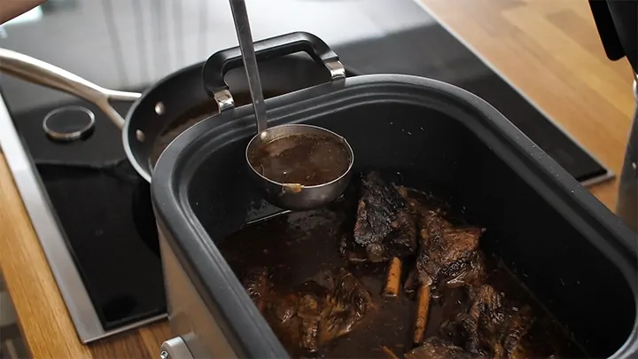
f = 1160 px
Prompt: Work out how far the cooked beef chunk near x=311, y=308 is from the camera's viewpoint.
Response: 106.8 centimeters

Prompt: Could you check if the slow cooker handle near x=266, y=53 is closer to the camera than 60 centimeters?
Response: no

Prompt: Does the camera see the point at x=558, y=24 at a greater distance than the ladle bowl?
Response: yes

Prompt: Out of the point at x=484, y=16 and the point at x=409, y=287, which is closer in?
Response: the point at x=409, y=287

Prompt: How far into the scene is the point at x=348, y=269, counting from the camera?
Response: 111.9 centimeters

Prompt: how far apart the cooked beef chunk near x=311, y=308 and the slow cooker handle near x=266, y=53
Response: 25.0 centimeters

